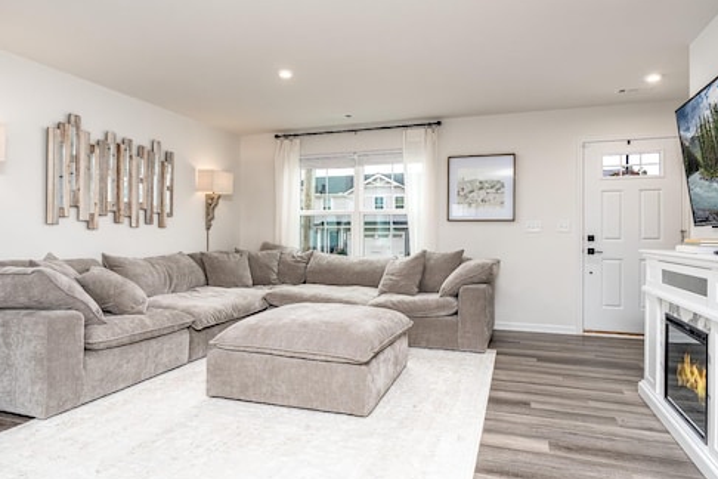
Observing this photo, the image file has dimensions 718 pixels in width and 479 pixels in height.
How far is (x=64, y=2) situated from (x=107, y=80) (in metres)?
1.51

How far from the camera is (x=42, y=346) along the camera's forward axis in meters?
2.61

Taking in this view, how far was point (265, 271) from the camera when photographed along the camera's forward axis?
213 inches

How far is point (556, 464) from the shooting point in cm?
204

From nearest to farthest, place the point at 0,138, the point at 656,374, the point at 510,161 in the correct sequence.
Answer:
the point at 656,374, the point at 0,138, the point at 510,161

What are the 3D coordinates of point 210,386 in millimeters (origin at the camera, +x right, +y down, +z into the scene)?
(-928, 924, 2917)

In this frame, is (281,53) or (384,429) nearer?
(384,429)

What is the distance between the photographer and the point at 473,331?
13.1 ft

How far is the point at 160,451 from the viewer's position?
86.5 inches

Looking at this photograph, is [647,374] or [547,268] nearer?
[647,374]

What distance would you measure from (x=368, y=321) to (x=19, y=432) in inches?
76.4

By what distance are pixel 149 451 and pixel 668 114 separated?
5.24 meters

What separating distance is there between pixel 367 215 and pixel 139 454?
3981 millimetres

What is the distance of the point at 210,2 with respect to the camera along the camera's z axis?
2687mm

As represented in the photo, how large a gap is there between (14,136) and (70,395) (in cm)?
214

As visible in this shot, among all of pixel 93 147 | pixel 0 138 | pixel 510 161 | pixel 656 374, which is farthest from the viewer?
pixel 510 161

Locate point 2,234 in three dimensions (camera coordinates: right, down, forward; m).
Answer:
(-2.65, -0.04, 3.52)

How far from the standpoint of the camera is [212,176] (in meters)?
5.48

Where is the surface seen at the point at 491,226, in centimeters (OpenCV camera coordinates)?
(152, -15, 514)

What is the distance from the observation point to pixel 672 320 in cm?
240

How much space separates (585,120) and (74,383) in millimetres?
5032

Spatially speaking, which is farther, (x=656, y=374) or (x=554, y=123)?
(x=554, y=123)

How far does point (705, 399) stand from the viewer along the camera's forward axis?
1.98 m
